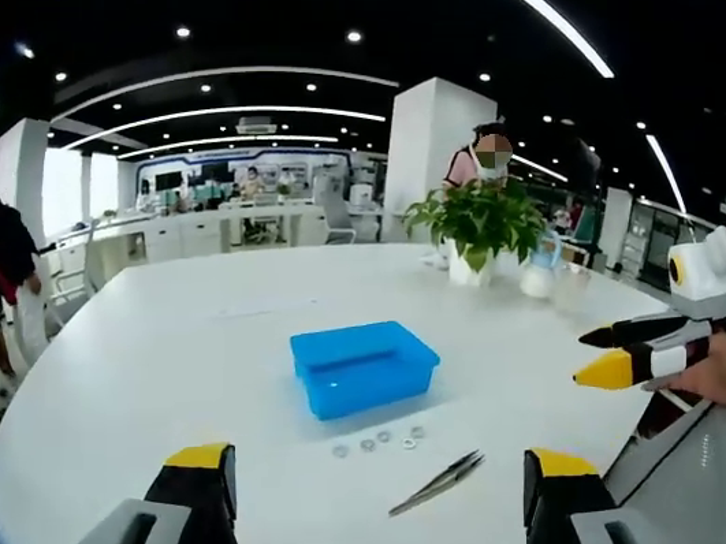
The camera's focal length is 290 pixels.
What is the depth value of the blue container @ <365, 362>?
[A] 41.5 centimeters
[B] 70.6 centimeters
[A]

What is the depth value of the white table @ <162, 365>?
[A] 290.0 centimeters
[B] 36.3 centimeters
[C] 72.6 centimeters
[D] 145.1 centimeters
[B]

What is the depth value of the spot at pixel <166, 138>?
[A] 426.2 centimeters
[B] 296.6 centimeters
[A]

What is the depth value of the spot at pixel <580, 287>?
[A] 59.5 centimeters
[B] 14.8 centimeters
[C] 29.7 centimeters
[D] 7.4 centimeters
[A]

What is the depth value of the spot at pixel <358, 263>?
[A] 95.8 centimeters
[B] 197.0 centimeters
[A]

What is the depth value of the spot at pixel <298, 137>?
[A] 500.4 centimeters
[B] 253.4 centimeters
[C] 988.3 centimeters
[A]

